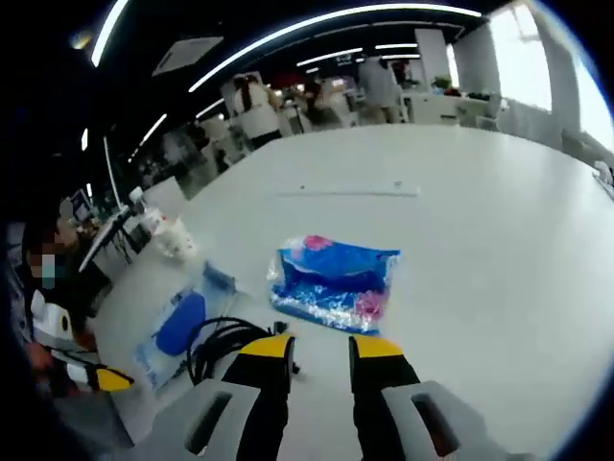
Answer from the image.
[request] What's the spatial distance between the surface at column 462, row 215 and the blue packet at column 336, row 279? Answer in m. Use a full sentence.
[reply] Going straight from the surface at column 462, row 215 to the blue packet at column 336, row 279 covers 0.216 meters.
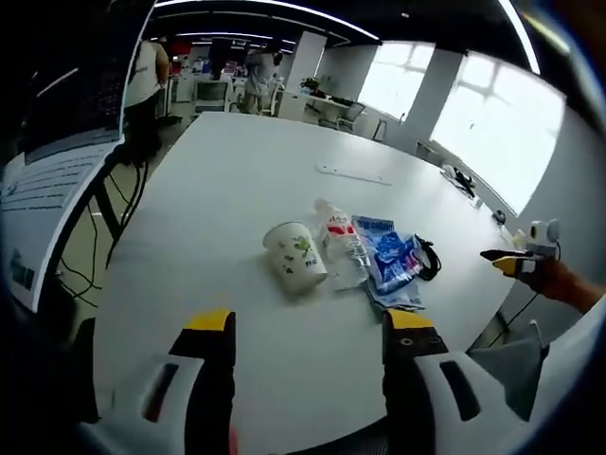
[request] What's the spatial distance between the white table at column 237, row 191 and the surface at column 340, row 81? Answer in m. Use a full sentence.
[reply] Going straight from the white table at column 237, row 191 to the surface at column 340, row 81 covers 5.523 meters.
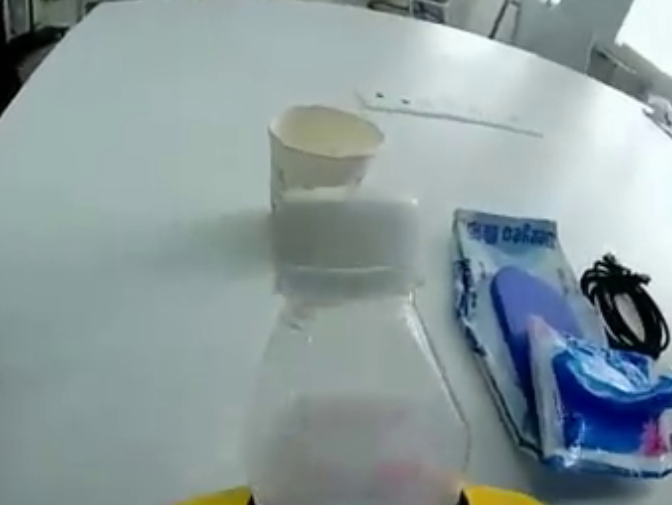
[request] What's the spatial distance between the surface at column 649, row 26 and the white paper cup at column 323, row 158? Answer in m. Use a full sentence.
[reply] Going straight from the surface at column 649, row 26 to the white paper cup at column 323, row 158 covers 3.012 meters.
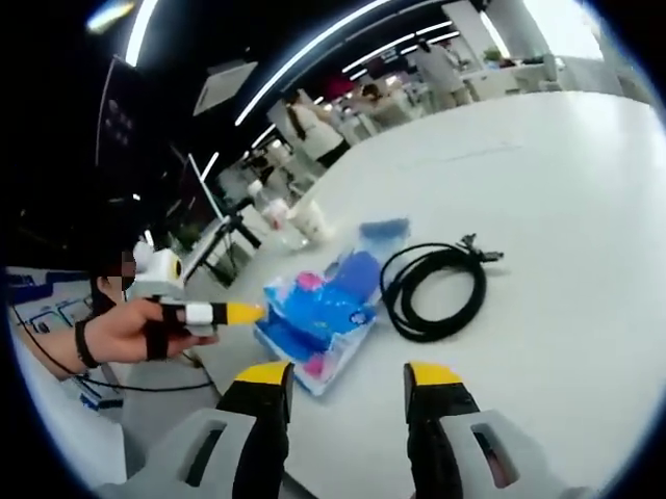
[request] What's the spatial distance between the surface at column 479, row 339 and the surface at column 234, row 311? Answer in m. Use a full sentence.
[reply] Going straight from the surface at column 479, row 339 to the surface at column 234, row 311 covers 0.245 meters.
